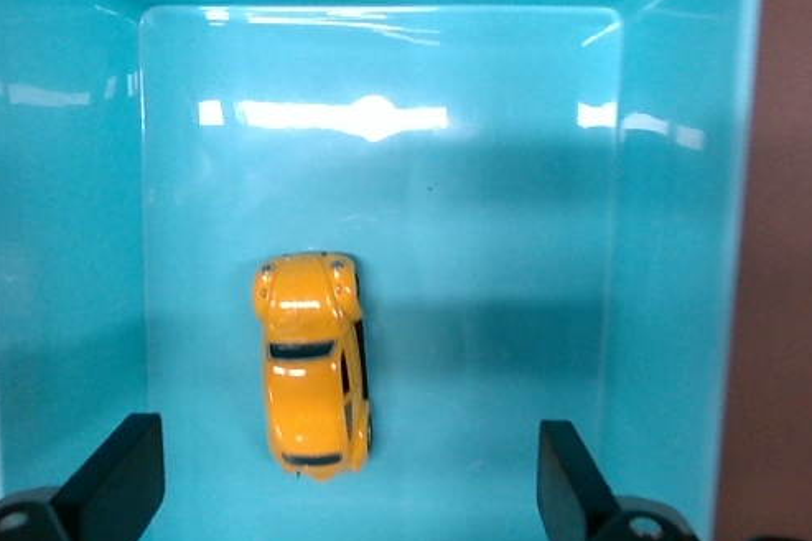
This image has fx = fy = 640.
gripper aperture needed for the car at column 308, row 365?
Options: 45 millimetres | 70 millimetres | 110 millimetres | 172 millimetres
45 millimetres
